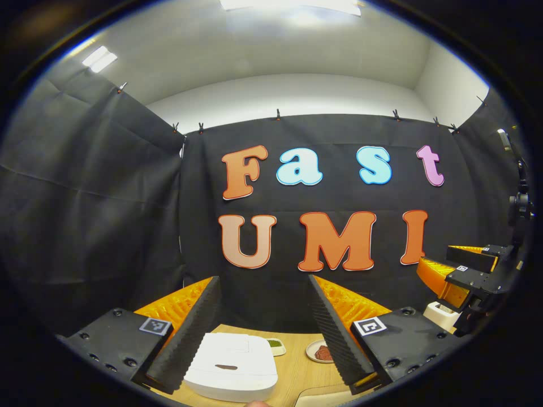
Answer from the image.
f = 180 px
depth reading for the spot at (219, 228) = 0.984 metres
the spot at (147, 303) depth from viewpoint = 0.625 metres
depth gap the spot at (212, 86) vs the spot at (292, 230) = 0.735 metres
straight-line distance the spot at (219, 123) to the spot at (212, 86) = 0.970 metres
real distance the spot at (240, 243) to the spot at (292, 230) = 0.284 metres
